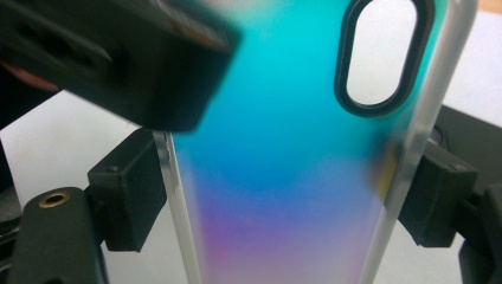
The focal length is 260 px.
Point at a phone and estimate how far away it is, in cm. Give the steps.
Position in the image: (298, 155)
Opposite edges: (174, 141), (425, 141)
Apparent size = 425 − 174 = 251 px
True size ≈ 6.8 cm
Depth = focal length × true size / apparent size = 260 × 6.8 / 251 = 7.0 cm
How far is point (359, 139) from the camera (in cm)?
7.0
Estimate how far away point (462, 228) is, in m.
0.07
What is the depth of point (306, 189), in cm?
8.0
